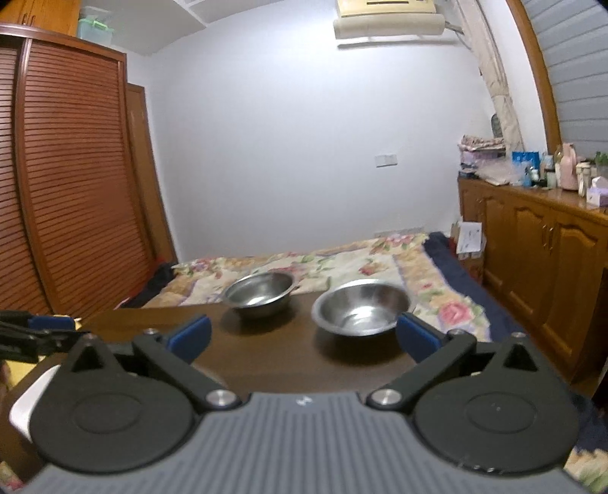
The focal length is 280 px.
Of point (237,345) and point (83,317), is the latter farther from the camera? Reply YES or NO. YES
Which object lies further away from the lens, point (324,268) or point (415,75)? point (415,75)
If I'm looking through this camera, how far away is point (258,171)? Report lengths in m. 2.17
Is point (122,121) in excess of 2 m from the lens? Reply YES or NO. NO
how far between point (122,121) and point (237,345)
Report lengths in m. 1.46
How far is point (288,206) from where the picture was taken? Report lengths in m. 2.23
